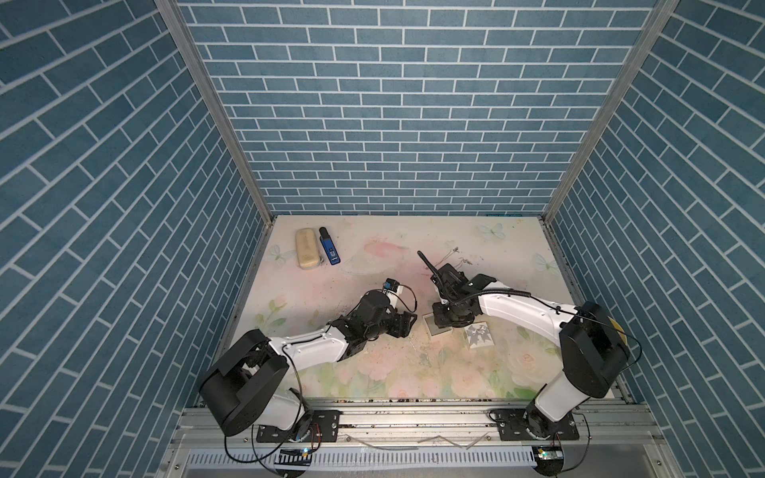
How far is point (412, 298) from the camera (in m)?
0.755
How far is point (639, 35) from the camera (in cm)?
77.1
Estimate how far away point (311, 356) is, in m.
0.537
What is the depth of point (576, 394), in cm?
53.1
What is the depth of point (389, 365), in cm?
85.3
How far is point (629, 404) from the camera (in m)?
0.841
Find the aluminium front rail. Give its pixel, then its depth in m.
(381, 437), 0.744 m
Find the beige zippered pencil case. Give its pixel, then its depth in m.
(307, 251), 1.076 m
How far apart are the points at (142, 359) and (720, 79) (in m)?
1.367
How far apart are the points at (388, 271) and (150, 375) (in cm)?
68.7
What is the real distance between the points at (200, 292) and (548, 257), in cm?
118.1
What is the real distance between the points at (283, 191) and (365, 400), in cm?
82.5
